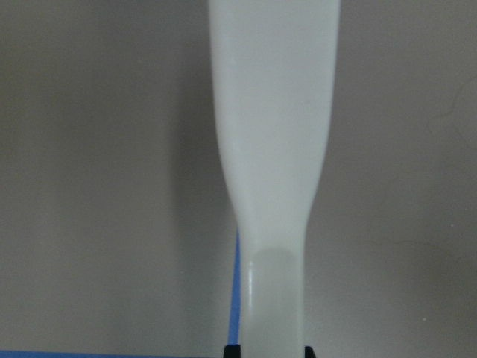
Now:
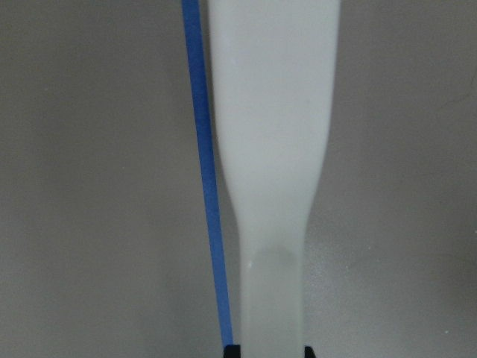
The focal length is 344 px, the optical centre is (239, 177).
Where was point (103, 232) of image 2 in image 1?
[158, 189]
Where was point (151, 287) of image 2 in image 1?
[187, 246]
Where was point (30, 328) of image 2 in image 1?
[67, 278]
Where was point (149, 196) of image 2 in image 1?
[204, 161]
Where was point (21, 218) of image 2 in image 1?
[91, 168]
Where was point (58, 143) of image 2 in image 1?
[142, 107]
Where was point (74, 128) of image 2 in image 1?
[158, 97]
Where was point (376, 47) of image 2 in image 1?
[393, 67]
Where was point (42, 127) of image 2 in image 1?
[132, 92]
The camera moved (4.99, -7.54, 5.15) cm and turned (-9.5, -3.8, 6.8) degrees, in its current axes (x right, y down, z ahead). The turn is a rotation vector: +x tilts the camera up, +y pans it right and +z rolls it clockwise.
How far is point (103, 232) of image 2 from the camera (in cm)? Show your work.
In image 1: (158, 189)
Lens distortion: small
Corrected for the turn = (158, 189) rotated by (9.5, 3.8, -6.8) degrees = (180, 140)
Shift in y = 140 - 232 = -92 px
Pixels from centre = 140 - 177 = -37 px
Depth = (focal length * move down - pixels from centre * move ahead) / shift = (344 * (-7.54) - (-37) * 5.15) / (-92) = (-2593.76 - (-190.55)) / (-92) = -2403.21 / (-92) = 26.1 cm
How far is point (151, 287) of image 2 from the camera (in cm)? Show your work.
In image 1: (187, 246)
Lens distortion: small
Corrected for the turn = (187, 246) rotated by (9.5, 3.8, -6.8) degrees = (216, 192)
Shift in y = 192 - 287 = -95 px
Pixels from centre = 192 - 177 = 15 px
Depth = (focal length * move down - pixels from centre * move ahead) / shift = (344 * (-7.54) - 15 * 5.15) / (-95) = (-2593.76 - 77.25) / (-95) = -2671.01 / (-95) = 28.1 cm
